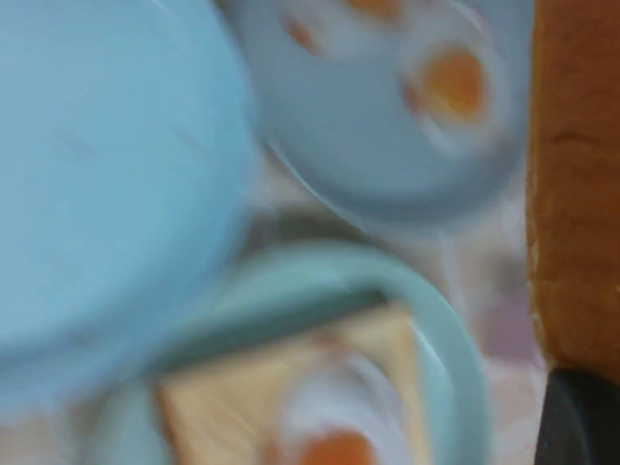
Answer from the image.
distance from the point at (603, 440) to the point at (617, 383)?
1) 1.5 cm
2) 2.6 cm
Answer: 1
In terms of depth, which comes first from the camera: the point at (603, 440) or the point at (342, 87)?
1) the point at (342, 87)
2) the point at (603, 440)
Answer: 2
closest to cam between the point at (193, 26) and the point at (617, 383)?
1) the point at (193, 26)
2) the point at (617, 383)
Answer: 2
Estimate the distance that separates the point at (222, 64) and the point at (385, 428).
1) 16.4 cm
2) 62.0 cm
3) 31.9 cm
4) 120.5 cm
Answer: 1
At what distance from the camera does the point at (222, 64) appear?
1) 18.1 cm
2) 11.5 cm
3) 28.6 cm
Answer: 3
